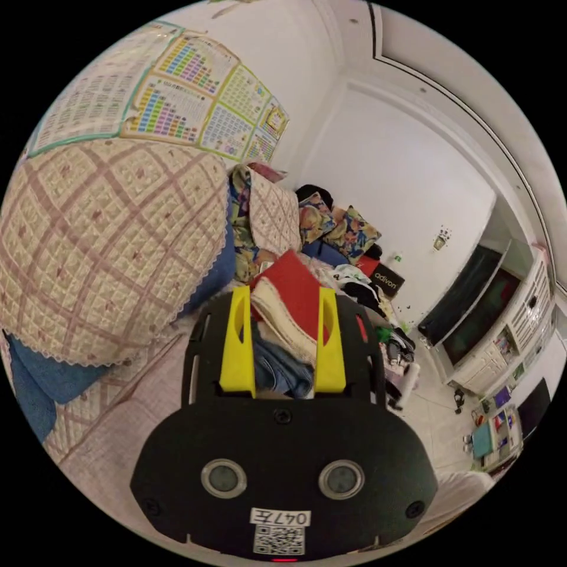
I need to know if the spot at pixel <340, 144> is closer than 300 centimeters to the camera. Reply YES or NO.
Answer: YES
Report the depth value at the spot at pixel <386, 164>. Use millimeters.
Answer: 1500 millimeters
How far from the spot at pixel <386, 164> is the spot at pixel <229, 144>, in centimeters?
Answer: 184.3 centimeters
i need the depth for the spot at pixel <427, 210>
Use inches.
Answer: 62.3 inches
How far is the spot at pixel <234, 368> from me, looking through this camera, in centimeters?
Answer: 6.8 centimeters
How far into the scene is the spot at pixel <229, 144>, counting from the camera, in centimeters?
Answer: 87.6 centimeters
